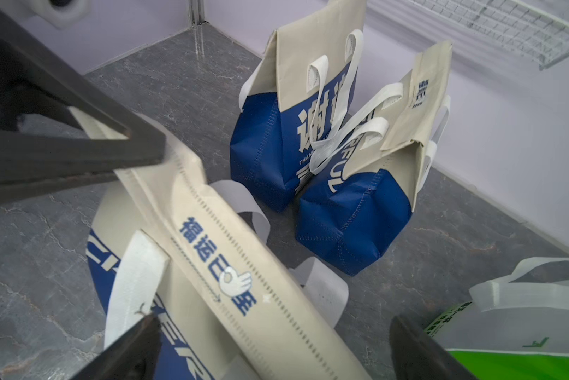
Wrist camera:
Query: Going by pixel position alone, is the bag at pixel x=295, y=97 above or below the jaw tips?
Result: The bag at pixel x=295, y=97 appears above the jaw tips in the picture.
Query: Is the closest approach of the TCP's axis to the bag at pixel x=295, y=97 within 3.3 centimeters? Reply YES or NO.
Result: NO.
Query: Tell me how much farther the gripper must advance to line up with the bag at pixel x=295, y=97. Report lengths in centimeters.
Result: Still 22.5 centimeters.
